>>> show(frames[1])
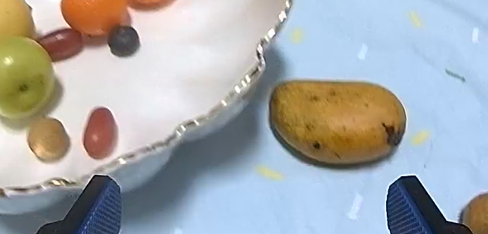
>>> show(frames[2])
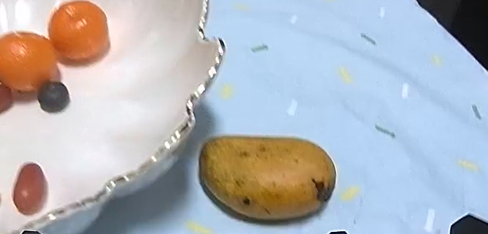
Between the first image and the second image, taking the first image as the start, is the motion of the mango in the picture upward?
no
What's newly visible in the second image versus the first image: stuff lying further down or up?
up
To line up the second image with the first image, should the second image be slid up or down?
up
